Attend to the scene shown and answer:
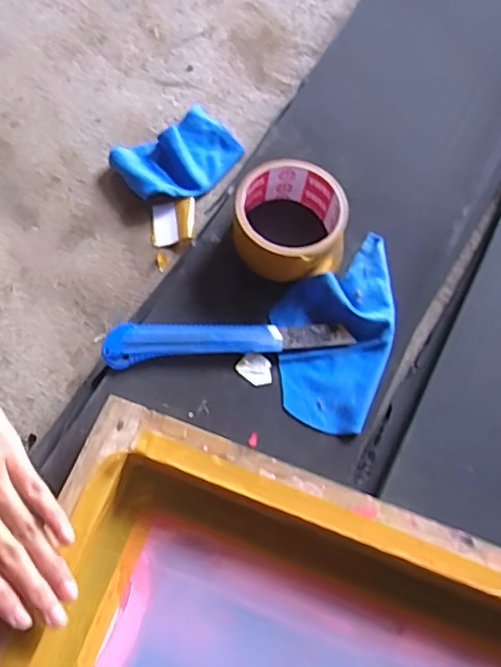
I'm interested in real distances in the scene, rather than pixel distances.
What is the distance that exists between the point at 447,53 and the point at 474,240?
195 mm

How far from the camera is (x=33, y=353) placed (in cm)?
46.9

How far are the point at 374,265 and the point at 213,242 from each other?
0.133 metres

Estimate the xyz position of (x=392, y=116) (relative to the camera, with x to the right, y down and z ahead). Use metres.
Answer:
(0.133, -0.204, 0.552)

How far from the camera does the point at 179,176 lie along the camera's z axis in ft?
1.764

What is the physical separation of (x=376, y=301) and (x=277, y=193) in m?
0.126

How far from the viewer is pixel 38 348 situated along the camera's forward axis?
47.0cm

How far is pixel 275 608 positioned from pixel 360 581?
0.059 m

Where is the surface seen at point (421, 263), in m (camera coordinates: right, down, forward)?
(0.146, -0.060, 0.502)

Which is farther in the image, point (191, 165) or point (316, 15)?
point (316, 15)

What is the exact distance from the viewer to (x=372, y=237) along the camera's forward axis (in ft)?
1.620

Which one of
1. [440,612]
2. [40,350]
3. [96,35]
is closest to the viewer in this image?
[440,612]

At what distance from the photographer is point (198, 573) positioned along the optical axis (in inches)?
14.83

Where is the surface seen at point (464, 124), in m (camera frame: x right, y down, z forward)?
(0.196, -0.192, 0.543)

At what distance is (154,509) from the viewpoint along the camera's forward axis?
390mm

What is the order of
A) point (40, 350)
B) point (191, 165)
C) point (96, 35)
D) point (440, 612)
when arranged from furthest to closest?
point (96, 35) > point (191, 165) > point (40, 350) > point (440, 612)

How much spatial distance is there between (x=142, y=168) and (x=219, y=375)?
220 millimetres

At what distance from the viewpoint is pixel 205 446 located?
380 mm

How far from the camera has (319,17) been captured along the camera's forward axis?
656 millimetres

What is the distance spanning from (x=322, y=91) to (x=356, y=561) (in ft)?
1.402

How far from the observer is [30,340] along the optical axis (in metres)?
0.472

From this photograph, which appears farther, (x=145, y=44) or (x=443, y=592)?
(x=145, y=44)

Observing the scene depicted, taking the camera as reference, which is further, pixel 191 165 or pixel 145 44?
pixel 145 44
